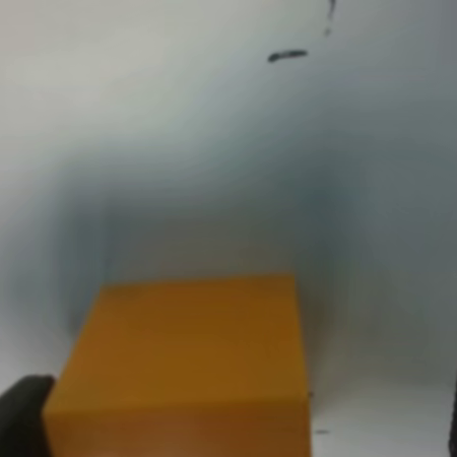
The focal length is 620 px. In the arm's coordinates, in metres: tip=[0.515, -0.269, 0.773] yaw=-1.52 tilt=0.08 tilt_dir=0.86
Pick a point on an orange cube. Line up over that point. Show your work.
Orange cube: pixel (183, 375)
Going straight down, the gripper lands at: (244, 398)
Error right in the image ~ -0.009 m
Error up in the image ~ 0.016 m
Image right, in the arm's axes = (cos(yaw), sin(yaw)) = (cos(-1.52), sin(-1.52)) = (0.051, -0.999)
Image up, in the arm's axes = (-sin(yaw), cos(yaw)) = (0.999, 0.051)
Move = error right * image right + error up * image up = -0.009 * (0.051, -0.999) + 0.016 * (0.999, 0.051) = (0.016, 0.010) m
Goal = tip + move = (0.515, -0.269) + (0.016, 0.010) = (0.531, -0.259) m
Length of the move = sqrt(0.016**2 + 0.010**2) = 0.019 m
Lined up to begin with (within 0.02 m)? 0.019 < 0.02, so yes
